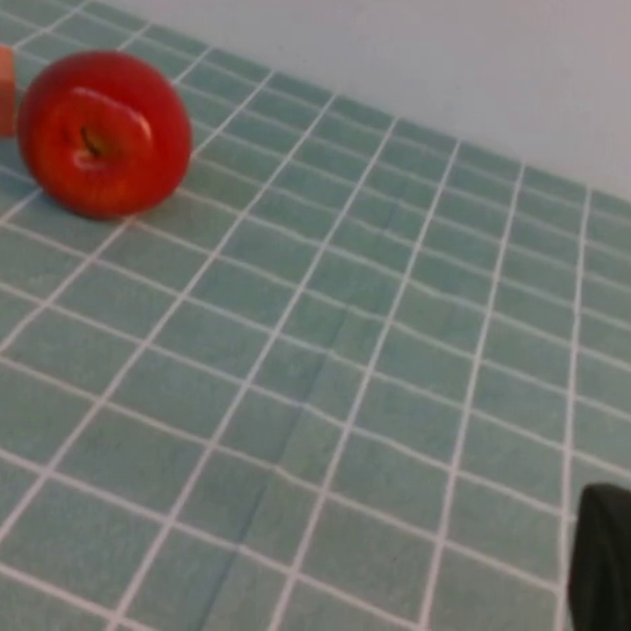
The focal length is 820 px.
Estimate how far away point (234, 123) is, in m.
0.549
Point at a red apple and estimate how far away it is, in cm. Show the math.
Pixel: (106, 133)
Endpoints: (21, 155), (185, 113)
Apparent size = sqrt((185 - 21)^2 + (155 - 113)^2) = 169 px
Real size: about 8.2 cm
Distance from the camera = focal length * real size / apparent size = 820 * 8.2 / 169 = 39.8 cm
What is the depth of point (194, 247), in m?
0.434
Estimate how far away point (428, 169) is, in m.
0.564
